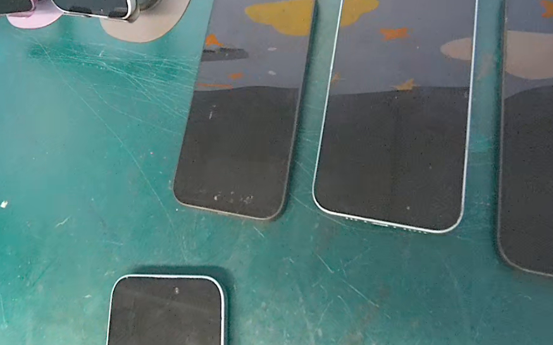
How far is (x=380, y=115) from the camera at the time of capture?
249mm

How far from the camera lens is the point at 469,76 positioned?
246 millimetres

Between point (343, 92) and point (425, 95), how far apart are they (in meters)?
0.04

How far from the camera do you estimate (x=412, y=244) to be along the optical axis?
23.4cm

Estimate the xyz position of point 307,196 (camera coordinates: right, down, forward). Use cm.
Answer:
(1.5, 1.1, 25.0)

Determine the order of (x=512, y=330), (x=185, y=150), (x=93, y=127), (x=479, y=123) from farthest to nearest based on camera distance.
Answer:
(x=93, y=127)
(x=185, y=150)
(x=479, y=123)
(x=512, y=330)

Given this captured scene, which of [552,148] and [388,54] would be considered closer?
[552,148]

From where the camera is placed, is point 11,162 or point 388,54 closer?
point 388,54

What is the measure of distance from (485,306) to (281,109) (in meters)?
0.13

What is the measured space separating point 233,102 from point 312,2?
7.9cm

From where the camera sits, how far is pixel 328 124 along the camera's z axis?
9.98 inches

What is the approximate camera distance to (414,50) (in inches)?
10.03

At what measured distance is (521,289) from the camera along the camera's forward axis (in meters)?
0.22

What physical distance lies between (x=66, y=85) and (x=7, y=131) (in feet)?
0.20

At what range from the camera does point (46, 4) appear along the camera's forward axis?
13.17 inches

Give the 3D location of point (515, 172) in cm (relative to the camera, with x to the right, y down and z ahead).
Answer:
(11.0, -0.2, 23.1)

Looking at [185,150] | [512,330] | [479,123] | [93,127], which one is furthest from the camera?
[93,127]

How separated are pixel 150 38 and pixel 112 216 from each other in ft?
0.41

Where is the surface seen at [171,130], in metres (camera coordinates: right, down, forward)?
(-0.071, -0.028, 0.278)

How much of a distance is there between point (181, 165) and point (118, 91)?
81 millimetres

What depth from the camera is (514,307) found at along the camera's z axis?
0.22m

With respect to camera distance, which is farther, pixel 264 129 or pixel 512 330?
pixel 264 129

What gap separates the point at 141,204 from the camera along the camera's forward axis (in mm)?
268
